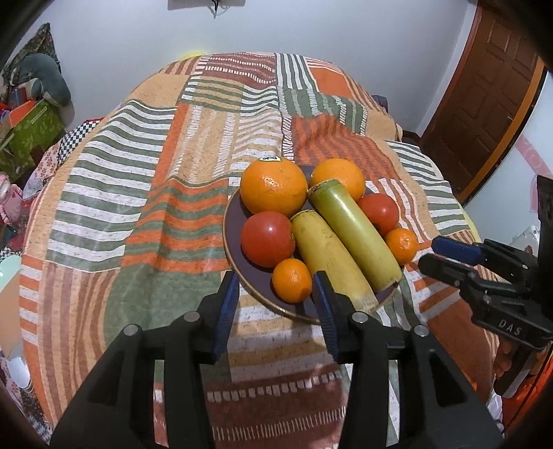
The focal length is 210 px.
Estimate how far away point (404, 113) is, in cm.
154.0
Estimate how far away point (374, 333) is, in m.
0.066
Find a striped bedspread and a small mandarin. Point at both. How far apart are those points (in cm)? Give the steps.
Striped bedspread: pixel (138, 193), depth ~ 21.8 cm
Small mandarin: pixel (292, 280), depth ~ 14.8 cm
Difference across the image ~ 19.6 cm
Depth difference = 21.8 - 14.8 = 7.0 cm
Total distance = sqrt(difference across the image**2 + depth difference**2) = sqrt(19.6**2 + 7.0**2) = 20.8 cm
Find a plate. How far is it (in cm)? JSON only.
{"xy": [231, 242], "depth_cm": 18.2}
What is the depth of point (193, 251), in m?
0.193
